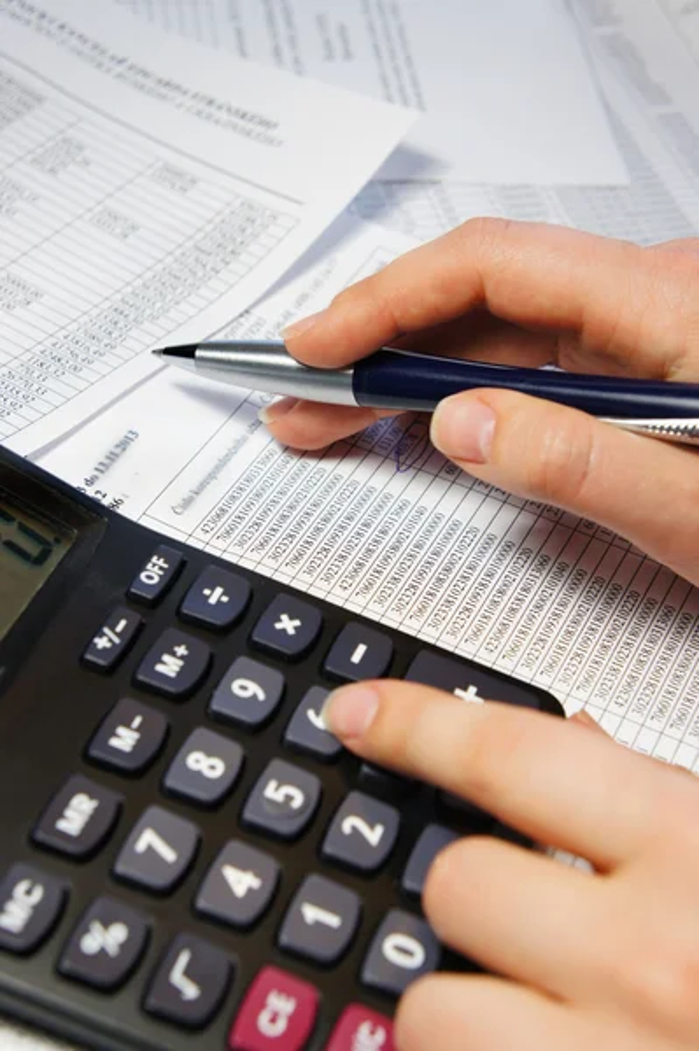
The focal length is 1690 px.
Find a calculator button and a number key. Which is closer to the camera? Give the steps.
Calculator button: pixel (468, 680), depth ≈ 29.3 cm
Number key: pixel (321, 920), depth ≈ 26.4 cm
Comparison: 26.4 < 29.3
Answer: number key
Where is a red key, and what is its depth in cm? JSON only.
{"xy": [361, 1030], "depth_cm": 25.5}
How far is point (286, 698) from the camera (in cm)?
29.0
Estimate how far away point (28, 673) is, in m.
0.288
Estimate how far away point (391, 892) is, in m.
0.269
